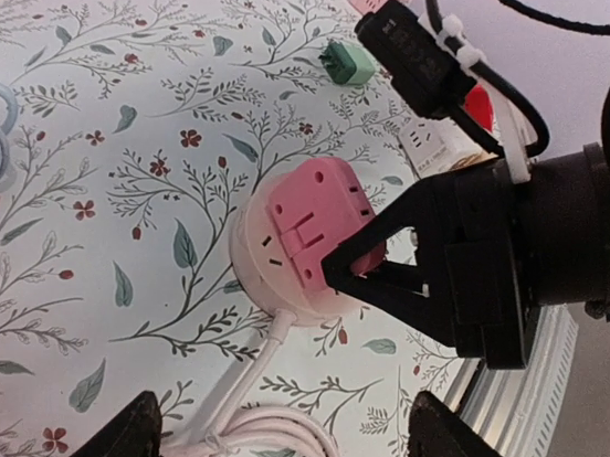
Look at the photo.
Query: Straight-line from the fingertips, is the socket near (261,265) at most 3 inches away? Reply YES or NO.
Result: NO
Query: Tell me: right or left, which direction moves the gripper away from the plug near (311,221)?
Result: left
